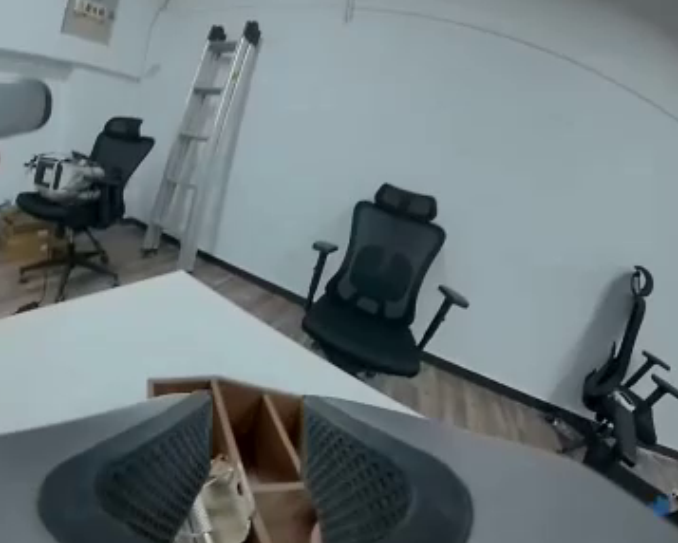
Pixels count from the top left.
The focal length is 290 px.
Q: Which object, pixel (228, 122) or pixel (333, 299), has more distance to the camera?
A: pixel (228, 122)
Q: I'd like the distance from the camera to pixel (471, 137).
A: 7.63 m
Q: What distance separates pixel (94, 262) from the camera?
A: 6.95 m
